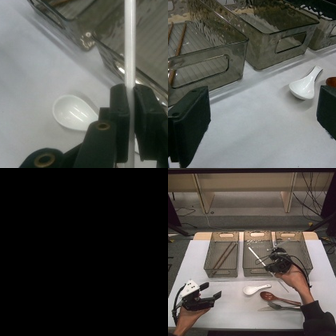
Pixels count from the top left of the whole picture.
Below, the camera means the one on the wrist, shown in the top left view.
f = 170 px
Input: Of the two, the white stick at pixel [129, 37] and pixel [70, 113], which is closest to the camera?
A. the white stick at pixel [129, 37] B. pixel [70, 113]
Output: A
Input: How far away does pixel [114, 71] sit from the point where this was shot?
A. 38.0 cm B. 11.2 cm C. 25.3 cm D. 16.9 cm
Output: C
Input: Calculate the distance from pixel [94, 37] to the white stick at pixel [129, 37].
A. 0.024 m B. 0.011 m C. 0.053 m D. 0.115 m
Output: D
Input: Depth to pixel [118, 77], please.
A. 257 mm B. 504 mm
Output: A
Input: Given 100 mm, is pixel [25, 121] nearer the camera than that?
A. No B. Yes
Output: A
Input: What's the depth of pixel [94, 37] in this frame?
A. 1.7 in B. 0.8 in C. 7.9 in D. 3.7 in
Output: C
